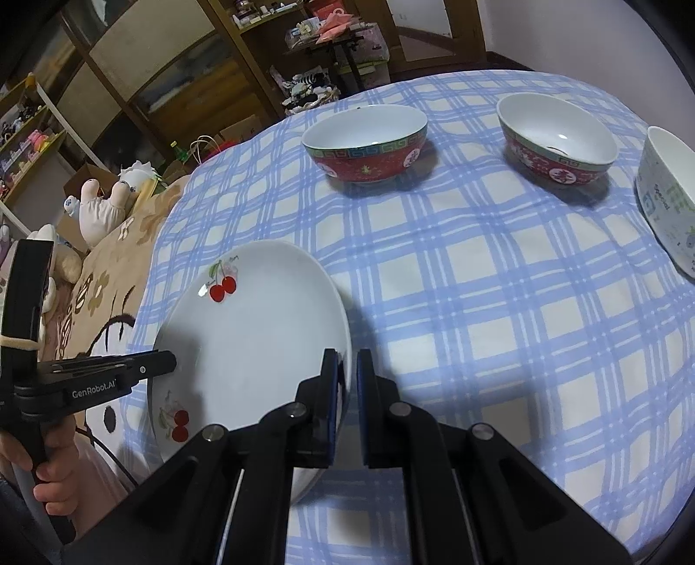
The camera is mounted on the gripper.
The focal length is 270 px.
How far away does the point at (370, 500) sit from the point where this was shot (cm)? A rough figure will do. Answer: 12
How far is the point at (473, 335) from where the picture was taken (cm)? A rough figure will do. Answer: 14
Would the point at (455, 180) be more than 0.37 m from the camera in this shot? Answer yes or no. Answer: no
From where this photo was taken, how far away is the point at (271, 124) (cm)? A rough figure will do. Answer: 117
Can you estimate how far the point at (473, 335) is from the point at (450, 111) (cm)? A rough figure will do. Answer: 26
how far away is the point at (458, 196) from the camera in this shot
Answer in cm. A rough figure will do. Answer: 19
